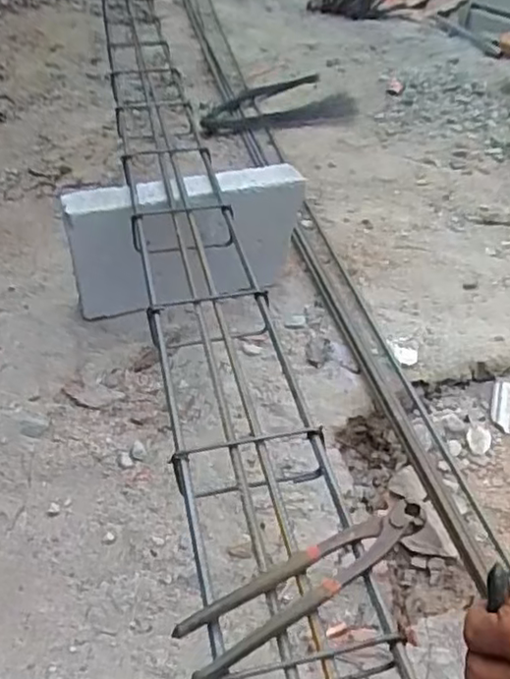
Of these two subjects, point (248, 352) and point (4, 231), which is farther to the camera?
point (4, 231)

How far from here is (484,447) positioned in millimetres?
941

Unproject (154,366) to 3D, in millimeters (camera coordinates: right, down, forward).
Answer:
(-151, 40, 1004)

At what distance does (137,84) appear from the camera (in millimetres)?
1762

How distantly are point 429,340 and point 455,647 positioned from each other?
0.48 m

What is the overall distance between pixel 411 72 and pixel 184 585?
175.3cm

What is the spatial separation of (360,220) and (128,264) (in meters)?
0.50

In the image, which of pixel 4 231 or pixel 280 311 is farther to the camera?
pixel 4 231

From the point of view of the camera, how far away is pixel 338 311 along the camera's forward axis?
1057 millimetres

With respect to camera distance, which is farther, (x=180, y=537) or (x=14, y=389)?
(x=14, y=389)

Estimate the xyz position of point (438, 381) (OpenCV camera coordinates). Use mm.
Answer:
(274, 63, 979)

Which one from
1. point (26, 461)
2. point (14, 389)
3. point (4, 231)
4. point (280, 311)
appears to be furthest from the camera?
point (4, 231)

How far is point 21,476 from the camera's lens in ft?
2.82

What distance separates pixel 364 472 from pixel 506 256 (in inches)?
20.23

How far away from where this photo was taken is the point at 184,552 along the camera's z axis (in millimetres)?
753

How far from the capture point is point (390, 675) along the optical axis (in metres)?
0.63

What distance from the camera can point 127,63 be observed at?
179.6cm

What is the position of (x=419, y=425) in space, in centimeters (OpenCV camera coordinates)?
(23.4, 12.3, 93.3)

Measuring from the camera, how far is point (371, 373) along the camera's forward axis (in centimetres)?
96.2

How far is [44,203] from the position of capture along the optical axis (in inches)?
58.64

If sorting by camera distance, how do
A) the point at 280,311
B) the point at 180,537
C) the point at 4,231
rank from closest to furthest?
the point at 180,537
the point at 280,311
the point at 4,231

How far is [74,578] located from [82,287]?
19.02 inches

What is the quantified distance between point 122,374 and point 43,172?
2.608ft
